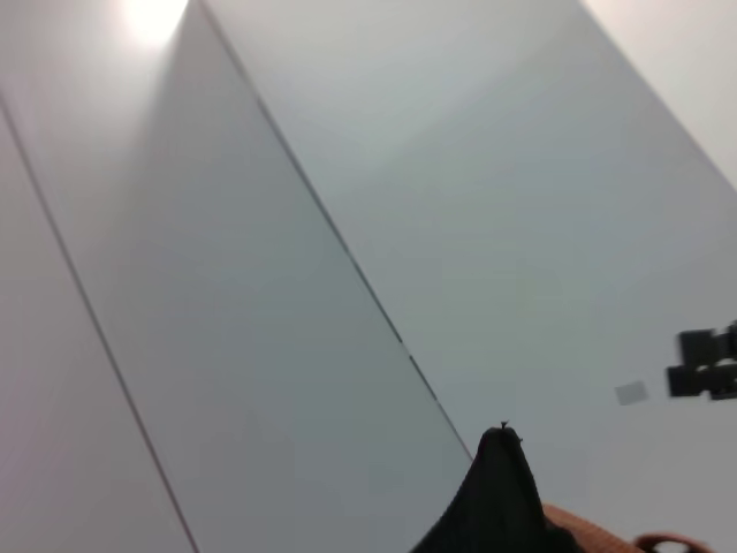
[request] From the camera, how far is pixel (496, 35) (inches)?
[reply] Its depth is about 31.8 inches.
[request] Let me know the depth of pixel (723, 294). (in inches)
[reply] That's 27.1 inches.
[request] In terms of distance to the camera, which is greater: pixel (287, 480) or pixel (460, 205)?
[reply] That would be pixel (460, 205).
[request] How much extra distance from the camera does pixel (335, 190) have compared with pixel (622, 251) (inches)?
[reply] Depth difference is 6.2 inches.
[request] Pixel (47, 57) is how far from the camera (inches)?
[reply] Roughly 28.8 inches.
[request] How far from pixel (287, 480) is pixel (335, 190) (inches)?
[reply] approx 15.2 inches
